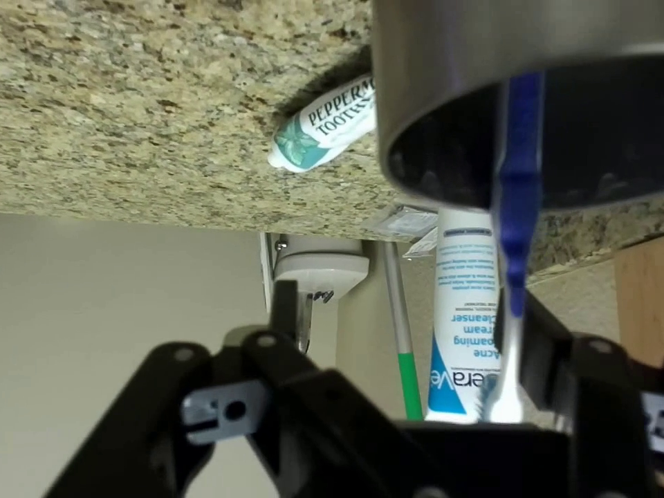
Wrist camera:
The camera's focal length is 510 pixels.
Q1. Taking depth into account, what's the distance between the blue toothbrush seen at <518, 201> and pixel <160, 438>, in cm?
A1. Approximately 10.3cm.

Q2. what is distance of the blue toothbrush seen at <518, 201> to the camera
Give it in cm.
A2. Approximately 13.5cm.

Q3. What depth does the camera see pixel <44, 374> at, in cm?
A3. Approximately 165.2cm.

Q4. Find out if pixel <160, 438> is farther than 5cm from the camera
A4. Yes.

